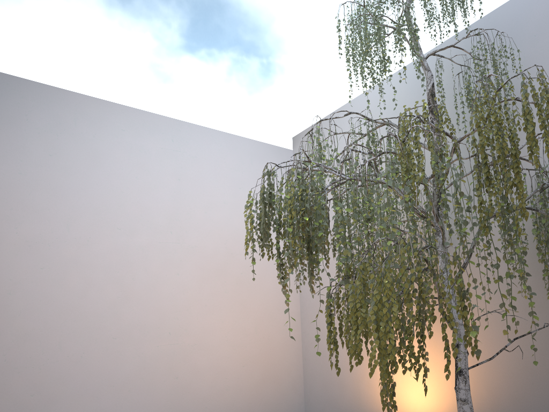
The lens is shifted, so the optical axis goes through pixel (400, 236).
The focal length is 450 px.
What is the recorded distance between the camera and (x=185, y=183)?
4178mm

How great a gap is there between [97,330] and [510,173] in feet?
10.7

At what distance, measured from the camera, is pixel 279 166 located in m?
2.61

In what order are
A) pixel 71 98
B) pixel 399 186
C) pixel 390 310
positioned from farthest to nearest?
1. pixel 71 98
2. pixel 399 186
3. pixel 390 310

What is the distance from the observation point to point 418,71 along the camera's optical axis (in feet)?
8.29

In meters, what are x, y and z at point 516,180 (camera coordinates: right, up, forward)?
(0.50, 0.25, 1.98)

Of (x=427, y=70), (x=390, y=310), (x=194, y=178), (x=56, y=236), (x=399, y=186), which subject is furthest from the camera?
(x=194, y=178)

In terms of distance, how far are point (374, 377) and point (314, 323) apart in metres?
0.99

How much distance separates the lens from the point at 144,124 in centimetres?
402

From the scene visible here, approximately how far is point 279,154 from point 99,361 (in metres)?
2.63

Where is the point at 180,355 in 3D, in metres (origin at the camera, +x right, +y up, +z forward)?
(-1.85, -1.01, 3.83)

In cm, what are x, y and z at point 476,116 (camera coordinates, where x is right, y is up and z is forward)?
(34, 55, 207)

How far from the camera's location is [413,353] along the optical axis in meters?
1.94

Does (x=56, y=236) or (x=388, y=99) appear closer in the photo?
(x=56, y=236)

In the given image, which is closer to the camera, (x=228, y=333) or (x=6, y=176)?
(x=6, y=176)

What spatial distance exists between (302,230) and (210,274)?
2.28 m

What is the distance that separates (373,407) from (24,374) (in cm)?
256

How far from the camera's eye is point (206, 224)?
13.9ft

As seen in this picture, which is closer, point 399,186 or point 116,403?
point 399,186

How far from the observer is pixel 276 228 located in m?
2.50

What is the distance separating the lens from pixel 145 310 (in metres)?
3.70

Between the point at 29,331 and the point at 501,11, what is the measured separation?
409cm

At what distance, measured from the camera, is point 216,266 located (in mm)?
4230
